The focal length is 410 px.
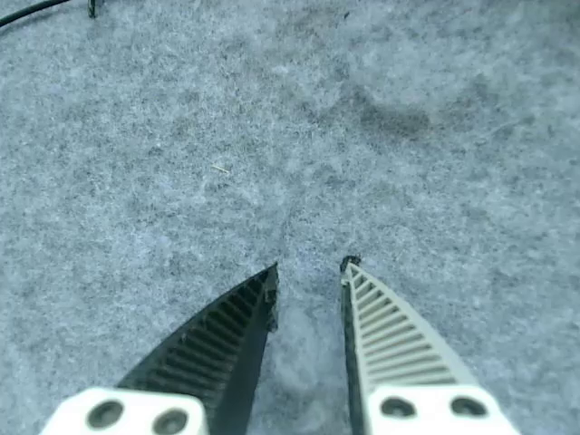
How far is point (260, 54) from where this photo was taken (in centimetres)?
13.8

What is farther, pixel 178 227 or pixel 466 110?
pixel 178 227

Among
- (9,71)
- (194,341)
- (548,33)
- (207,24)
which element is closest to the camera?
(194,341)

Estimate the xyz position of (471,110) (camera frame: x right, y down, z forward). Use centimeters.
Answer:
(5.4, -3.2, 12.2)

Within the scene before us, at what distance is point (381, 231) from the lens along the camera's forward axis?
0.417 feet

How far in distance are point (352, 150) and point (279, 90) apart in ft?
0.10

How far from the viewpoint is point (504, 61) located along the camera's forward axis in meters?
0.12

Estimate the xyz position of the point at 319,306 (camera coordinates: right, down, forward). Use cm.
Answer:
(1.0, 2.9, 13.1)

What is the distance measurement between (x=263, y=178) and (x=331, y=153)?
0.078ft

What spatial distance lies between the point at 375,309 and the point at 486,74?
0.08 metres

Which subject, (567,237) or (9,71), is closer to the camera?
(567,237)

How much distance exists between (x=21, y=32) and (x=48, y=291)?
0.10 metres

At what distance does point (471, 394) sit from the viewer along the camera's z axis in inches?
2.93

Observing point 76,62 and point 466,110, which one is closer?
point 466,110

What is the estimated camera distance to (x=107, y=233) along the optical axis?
5.92 inches

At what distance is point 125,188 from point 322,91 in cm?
7.8

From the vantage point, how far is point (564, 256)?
11.5 cm

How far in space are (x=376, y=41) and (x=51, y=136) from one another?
12.4 cm

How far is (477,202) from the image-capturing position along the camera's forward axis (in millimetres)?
121

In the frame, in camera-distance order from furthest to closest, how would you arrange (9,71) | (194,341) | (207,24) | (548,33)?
1. (9,71)
2. (207,24)
3. (548,33)
4. (194,341)

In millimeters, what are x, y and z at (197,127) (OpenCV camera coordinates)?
(-32, -31, 143)

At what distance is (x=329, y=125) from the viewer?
5.18 inches

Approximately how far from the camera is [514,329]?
11.8 centimetres
